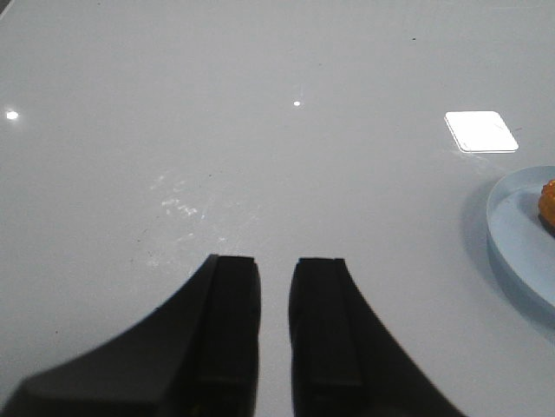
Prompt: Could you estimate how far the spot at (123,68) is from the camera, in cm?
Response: 56.4cm

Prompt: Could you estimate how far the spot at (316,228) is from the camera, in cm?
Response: 39.7cm

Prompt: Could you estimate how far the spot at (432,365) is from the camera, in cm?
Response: 31.6cm

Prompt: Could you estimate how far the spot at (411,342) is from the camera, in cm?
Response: 32.7cm

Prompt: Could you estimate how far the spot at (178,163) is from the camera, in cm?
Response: 44.8cm

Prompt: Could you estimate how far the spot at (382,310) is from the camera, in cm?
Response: 34.3cm

